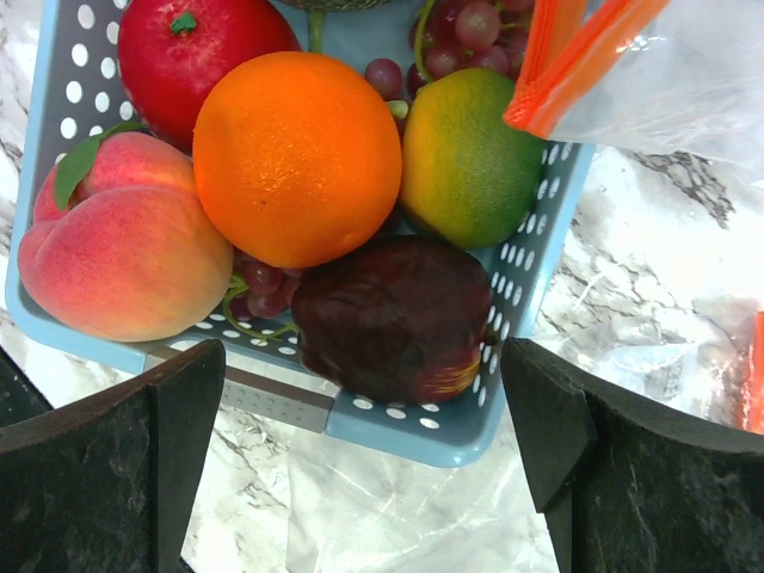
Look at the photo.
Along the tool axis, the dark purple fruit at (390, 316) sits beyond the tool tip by 2.5cm.
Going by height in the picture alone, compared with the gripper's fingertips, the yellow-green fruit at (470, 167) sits higher.
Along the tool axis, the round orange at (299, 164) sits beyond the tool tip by 4.5cm.
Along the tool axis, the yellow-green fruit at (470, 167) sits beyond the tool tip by 6.7cm.
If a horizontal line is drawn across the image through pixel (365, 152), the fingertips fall below it.
